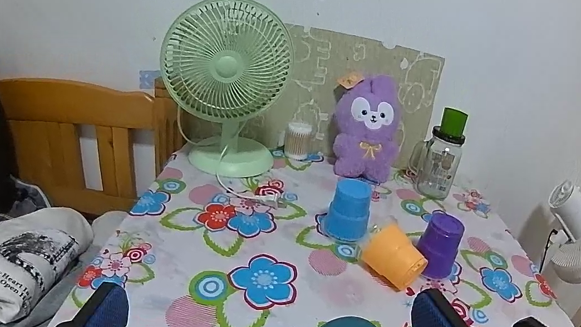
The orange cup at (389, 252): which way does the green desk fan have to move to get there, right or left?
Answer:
Right
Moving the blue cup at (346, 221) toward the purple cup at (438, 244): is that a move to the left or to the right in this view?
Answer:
Right
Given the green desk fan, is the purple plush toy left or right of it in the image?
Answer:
Right
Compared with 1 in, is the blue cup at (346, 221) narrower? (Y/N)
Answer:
N
